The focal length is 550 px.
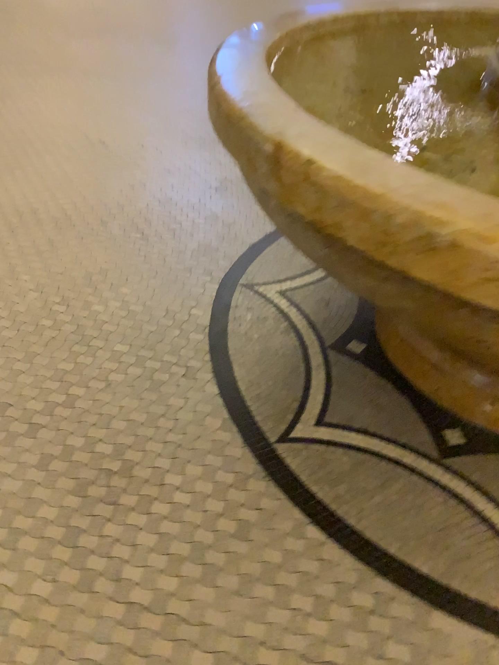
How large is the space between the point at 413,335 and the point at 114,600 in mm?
1037

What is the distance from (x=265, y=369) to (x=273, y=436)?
250 millimetres

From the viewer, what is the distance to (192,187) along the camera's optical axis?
249 cm

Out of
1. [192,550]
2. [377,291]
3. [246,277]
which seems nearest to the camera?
[377,291]

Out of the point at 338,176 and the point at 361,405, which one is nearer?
the point at 338,176

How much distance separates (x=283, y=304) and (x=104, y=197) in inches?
40.8

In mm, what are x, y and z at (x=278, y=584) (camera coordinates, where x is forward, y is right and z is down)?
(1126, 61, 531)

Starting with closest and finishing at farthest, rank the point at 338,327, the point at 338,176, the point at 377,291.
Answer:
the point at 338,176
the point at 377,291
the point at 338,327

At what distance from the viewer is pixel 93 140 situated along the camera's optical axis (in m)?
2.88

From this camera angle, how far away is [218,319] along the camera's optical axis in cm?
177

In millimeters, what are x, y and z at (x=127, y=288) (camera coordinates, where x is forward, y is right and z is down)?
(1883, -415, -127)

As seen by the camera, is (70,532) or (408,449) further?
(408,449)

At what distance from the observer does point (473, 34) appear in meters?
1.98

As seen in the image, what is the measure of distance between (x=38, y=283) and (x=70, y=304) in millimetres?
177

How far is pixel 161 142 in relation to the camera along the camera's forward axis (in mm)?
2887

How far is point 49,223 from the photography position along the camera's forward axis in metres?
2.20

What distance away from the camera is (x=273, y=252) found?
2076mm

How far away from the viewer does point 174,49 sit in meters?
4.36

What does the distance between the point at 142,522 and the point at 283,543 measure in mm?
314

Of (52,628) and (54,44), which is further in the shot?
(54,44)

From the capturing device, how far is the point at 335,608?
1.10 metres

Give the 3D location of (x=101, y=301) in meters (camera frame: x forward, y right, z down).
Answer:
(1.83, -0.49, -0.08)

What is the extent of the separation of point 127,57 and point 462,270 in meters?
4.12
